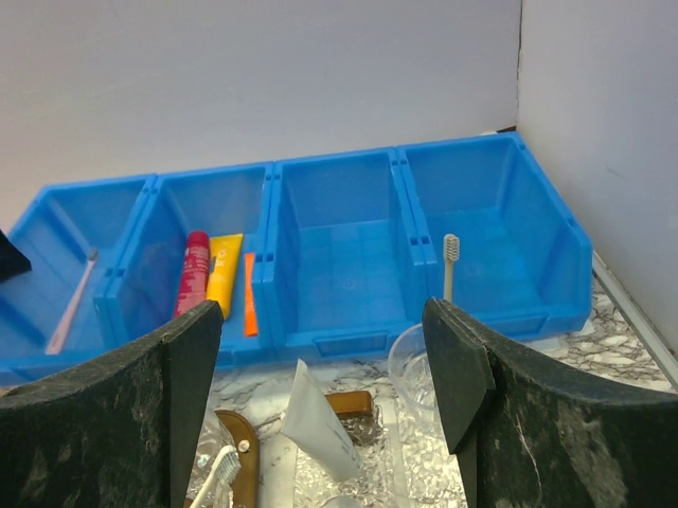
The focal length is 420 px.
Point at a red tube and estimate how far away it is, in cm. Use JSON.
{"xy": [196, 258], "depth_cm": 55.8}
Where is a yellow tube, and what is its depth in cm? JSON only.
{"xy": [225, 248], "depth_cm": 58.5}
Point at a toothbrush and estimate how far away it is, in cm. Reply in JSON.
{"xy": [450, 249], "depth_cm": 34.5}
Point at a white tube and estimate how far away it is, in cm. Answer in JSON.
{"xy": [311, 423], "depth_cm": 28.4}
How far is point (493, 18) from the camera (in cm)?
59.5
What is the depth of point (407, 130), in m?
0.705
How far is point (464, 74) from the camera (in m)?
0.649
